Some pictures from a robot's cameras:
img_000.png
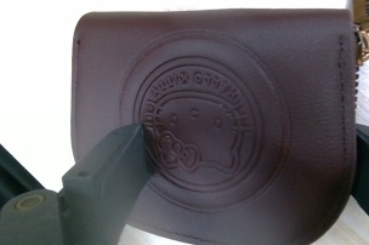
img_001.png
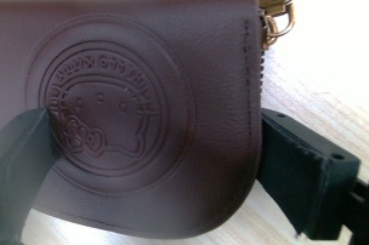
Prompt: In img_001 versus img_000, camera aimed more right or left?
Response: right

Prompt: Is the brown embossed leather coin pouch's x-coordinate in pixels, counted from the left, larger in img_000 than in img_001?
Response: yes

